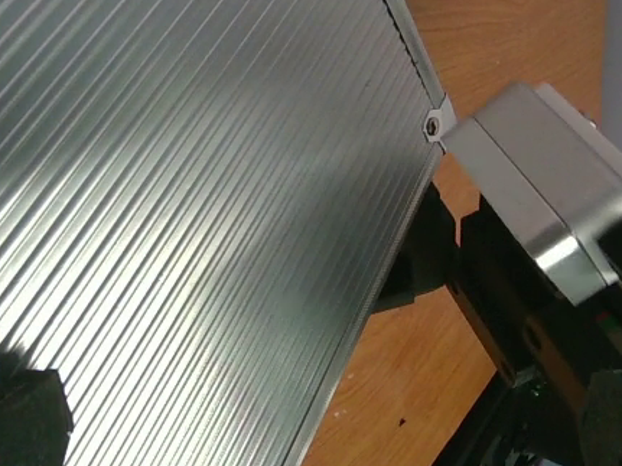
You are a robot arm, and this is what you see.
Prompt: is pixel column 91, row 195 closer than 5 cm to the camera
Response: No.

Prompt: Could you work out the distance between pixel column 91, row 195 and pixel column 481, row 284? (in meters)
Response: Around 0.150 m.

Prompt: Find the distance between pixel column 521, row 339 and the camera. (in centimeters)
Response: Around 19.3 cm.

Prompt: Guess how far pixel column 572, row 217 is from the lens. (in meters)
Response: Around 0.112 m.

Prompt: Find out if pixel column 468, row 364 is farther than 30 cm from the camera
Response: Yes.

